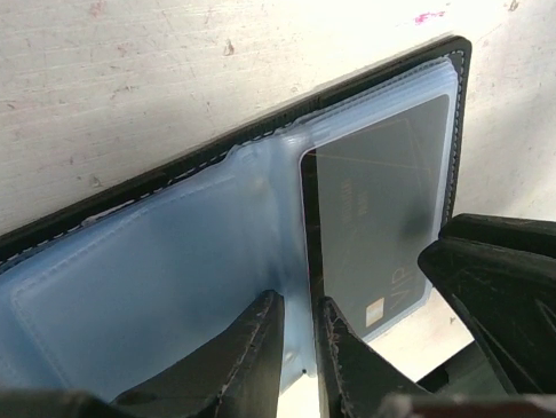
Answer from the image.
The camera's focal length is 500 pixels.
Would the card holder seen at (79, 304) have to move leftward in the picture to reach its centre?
no
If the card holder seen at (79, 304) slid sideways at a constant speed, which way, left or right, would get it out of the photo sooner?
left
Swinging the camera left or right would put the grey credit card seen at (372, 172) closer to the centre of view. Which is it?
right
